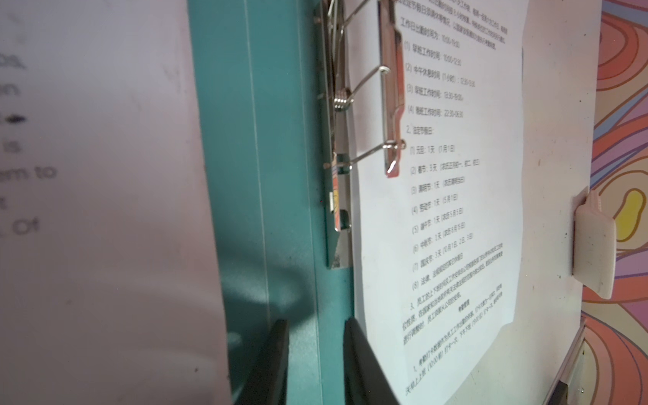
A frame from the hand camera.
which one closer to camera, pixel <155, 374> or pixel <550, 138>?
pixel <155, 374>
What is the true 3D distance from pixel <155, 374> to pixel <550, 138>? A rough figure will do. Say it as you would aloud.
forty-one centimetres
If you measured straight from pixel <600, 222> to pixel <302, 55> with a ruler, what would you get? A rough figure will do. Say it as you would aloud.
fifty-one centimetres
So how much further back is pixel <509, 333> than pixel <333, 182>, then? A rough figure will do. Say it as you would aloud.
sixteen centimetres
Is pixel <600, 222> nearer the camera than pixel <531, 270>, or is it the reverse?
pixel <531, 270>
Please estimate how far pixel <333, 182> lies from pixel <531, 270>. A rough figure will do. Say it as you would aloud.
thirty-one centimetres
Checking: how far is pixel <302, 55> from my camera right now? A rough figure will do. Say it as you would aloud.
nine centimetres
